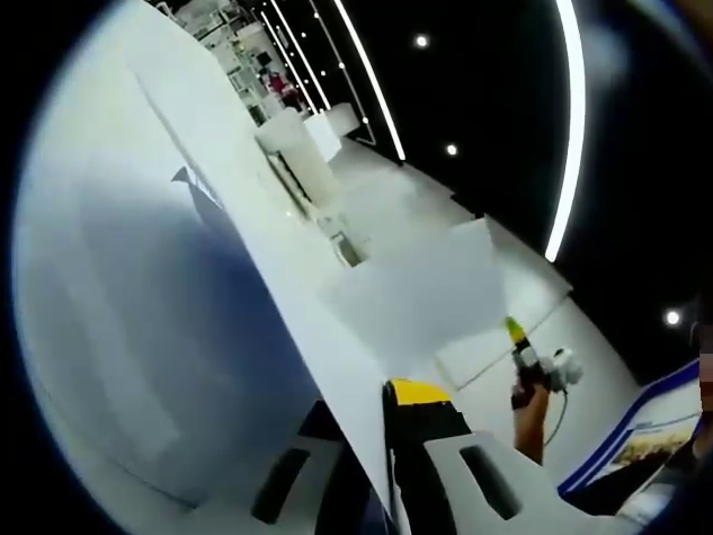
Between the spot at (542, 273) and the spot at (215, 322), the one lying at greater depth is the spot at (542, 273).
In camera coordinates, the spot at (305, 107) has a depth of 5.42 m.
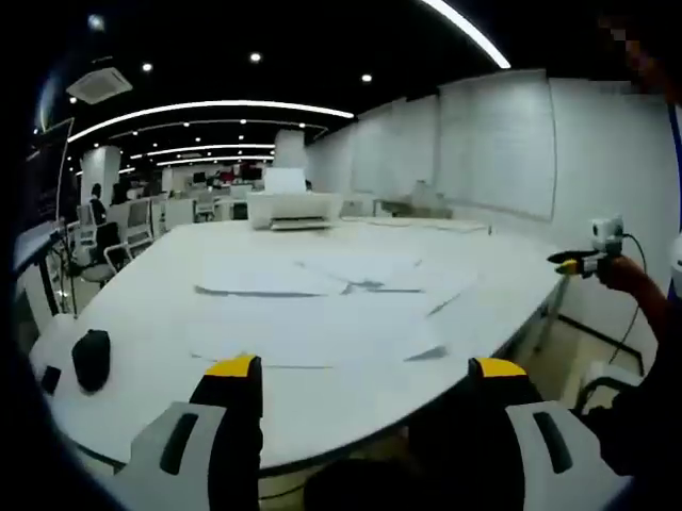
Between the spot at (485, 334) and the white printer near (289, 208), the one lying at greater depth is the white printer near (289, 208).
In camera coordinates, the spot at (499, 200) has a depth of 2.12 m.
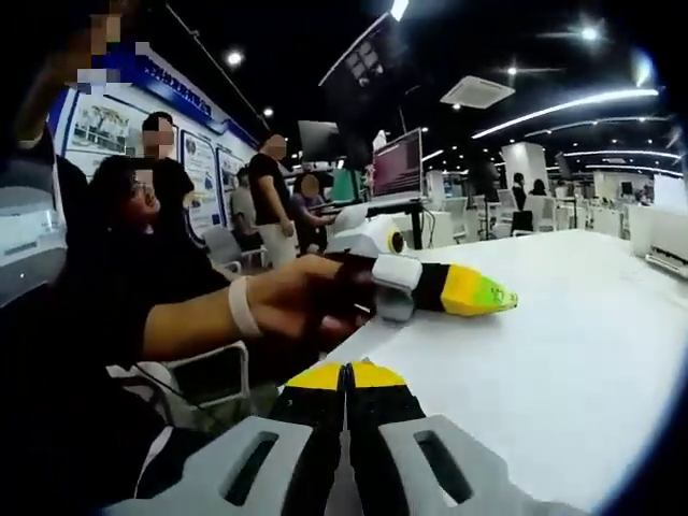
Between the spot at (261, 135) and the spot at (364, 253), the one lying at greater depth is the spot at (261, 135).
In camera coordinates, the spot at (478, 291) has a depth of 0.13 m.
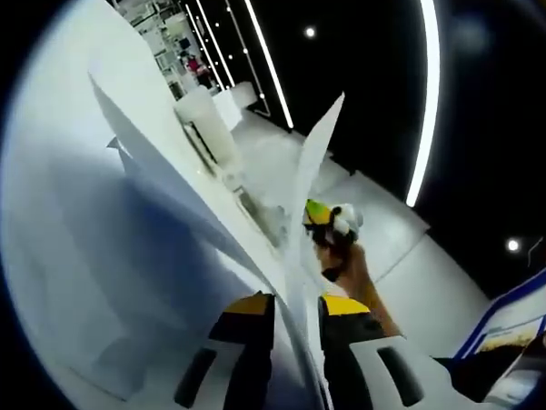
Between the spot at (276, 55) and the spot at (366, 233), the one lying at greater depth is the spot at (276, 55).
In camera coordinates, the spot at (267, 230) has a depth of 2.67 m.
